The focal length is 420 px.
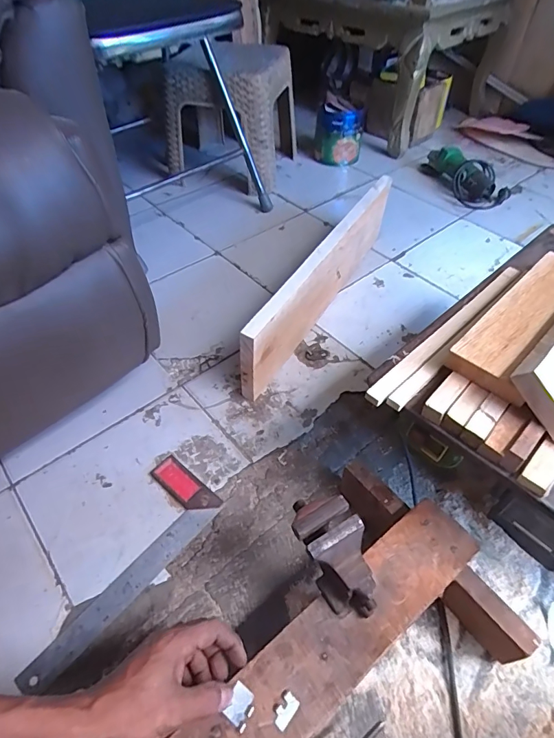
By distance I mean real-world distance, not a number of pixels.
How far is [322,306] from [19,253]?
542 millimetres

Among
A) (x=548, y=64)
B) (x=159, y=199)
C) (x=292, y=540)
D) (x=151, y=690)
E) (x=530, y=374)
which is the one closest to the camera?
(x=151, y=690)

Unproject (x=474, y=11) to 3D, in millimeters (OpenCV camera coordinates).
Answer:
(586, -1061, 1252)

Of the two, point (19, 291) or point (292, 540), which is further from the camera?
point (292, 540)

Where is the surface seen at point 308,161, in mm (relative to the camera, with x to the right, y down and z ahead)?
(102, -675, 1371)

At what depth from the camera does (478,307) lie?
21.59 inches

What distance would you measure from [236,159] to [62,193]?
0.80m

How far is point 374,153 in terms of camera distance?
140.3 centimetres

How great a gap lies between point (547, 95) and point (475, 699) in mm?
1755

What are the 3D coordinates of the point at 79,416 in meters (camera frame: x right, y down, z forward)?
(-0.334, 0.080, 0.714)

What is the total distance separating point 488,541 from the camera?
0.59 meters

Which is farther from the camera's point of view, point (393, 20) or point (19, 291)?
point (393, 20)

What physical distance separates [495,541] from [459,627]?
13.1 cm

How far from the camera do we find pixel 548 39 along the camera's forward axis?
1405 mm

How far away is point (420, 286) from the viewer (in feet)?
3.14

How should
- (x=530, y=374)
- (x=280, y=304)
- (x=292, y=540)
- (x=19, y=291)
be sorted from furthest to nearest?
(x=280, y=304) > (x=292, y=540) > (x=19, y=291) > (x=530, y=374)

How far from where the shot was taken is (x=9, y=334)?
1.637 feet

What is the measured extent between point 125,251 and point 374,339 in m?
0.49

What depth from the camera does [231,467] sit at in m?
0.66

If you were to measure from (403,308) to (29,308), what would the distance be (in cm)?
69.8

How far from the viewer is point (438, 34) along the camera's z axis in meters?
1.19

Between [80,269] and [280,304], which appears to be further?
[280,304]

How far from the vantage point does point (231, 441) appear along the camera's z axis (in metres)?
0.69
